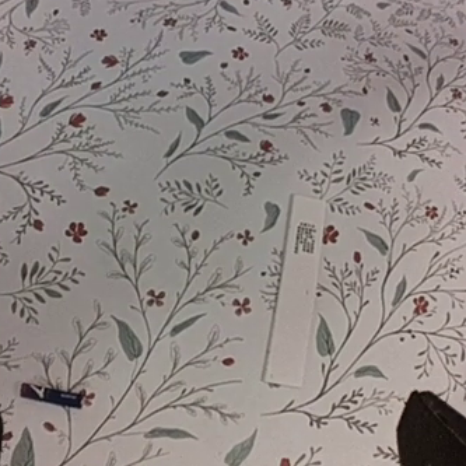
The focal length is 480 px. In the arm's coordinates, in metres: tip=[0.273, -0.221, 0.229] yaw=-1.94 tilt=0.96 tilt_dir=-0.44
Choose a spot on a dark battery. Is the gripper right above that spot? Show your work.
Dark battery: at (52, 395)
Where the gripper would land: (168, 429)
Gap right in the picture ≈ -0.079 m
Gap up in the picture ≈ 0.019 m
Picture right, in the arm's axes = (cos(yaw), sin(yaw)) = (cos(-1.94), sin(-1.94)) = (-0.361, -0.933)
Picture up, in the arm's axes = (-sin(yaw), cos(yaw)) = (0.933, -0.361)
Move = gap right × picture right + gap up × picture up = -0.079 × (-0.361, -0.933) + 0.019 × (0.933, -0.361) = (0.046, 0.067) m
New position = tip + move = (0.273, -0.221) + (0.046, 0.067) = (0.319, -0.154) m
Distance to move = √(0.046² + 0.067²) = 0.081 m
Lined up (within 0.02 m)? 0.081 ≥ 0.02, so no
